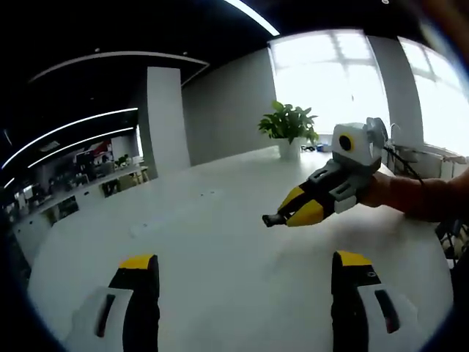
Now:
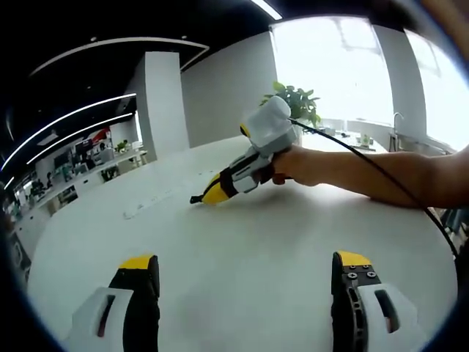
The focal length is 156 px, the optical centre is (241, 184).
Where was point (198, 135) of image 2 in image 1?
[199, 152]
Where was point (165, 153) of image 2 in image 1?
[166, 170]
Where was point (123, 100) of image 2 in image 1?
[125, 114]
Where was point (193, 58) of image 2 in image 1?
[193, 74]
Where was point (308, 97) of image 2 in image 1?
[306, 116]
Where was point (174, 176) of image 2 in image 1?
[177, 195]
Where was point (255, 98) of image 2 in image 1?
[254, 116]
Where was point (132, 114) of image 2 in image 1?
[133, 128]
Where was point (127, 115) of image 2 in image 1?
[128, 129]
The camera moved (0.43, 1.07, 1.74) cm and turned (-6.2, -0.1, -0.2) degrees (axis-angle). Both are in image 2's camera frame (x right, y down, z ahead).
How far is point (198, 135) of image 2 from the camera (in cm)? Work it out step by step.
Match in image 1: (199, 152)
Lens distortion: small
Corrected for the turn = (199, 152) rotated by (6.2, 0.1, 0.2) degrees = (198, 134)
Shift in y = 134 - 135 = -1 px, too small to triangulate
Depth ≈ 330.2 cm
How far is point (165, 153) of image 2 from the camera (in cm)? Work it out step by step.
Match in image 1: (166, 170)
Lens distortion: too large to triangulate
Depth ≈ 233.9 cm
